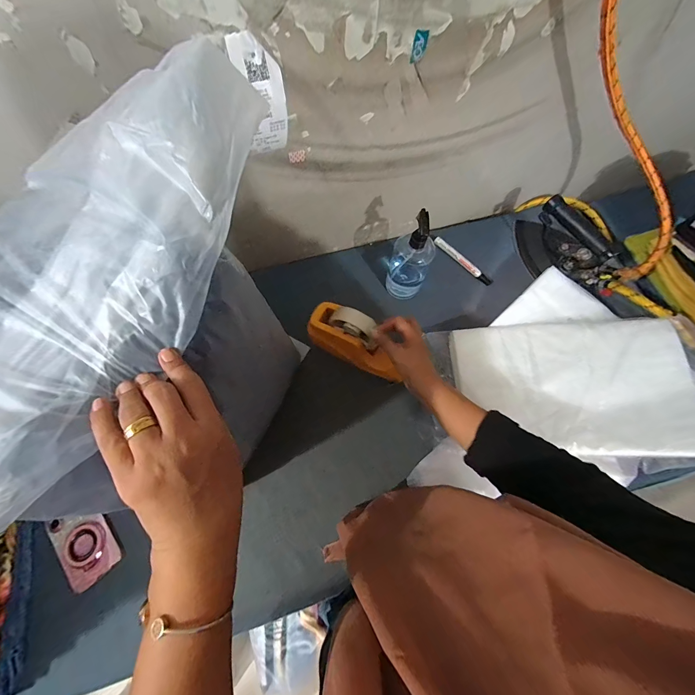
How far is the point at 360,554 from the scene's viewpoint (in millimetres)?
328

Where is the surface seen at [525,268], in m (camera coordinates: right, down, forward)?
(0.374, -0.166, 0.668)

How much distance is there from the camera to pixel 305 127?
0.44 metres

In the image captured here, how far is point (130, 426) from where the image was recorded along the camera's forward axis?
0.678 feet

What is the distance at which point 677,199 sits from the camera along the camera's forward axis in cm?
70.2

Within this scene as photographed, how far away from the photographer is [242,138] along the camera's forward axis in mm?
268

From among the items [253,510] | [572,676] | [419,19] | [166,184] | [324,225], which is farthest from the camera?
[324,225]

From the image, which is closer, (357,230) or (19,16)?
(19,16)

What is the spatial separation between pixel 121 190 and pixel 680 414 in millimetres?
773

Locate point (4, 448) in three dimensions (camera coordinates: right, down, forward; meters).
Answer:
(-0.210, 0.062, 0.195)

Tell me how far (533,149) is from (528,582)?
70.4 centimetres

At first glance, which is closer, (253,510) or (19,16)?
(19,16)

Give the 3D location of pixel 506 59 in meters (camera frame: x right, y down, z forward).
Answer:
(0.217, -0.393, 0.435)

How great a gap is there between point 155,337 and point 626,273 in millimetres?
783

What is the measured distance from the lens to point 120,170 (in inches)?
10.08

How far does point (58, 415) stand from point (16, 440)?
0.02 m

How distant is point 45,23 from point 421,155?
47.0cm

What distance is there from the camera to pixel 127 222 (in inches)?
10.14

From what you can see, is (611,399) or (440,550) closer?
(440,550)

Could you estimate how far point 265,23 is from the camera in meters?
0.33

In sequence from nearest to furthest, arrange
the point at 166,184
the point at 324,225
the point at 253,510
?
the point at 166,184, the point at 253,510, the point at 324,225

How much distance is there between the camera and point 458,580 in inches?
9.44

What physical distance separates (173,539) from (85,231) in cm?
25.2
